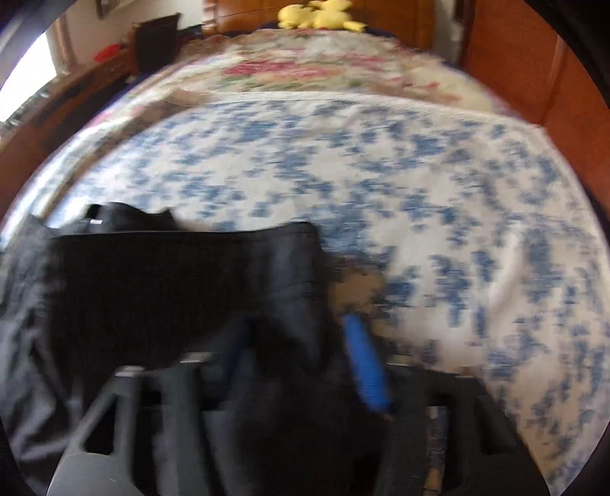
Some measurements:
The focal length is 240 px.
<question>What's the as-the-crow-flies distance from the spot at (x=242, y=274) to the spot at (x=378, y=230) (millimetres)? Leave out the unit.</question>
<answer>111</answer>
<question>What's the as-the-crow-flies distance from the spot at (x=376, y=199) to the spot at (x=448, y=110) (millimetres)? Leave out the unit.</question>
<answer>296</answer>
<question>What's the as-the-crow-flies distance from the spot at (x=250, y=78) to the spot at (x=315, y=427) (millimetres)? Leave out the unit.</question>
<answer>628</answer>
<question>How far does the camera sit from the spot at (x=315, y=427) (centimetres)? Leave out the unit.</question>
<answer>8.6</answer>
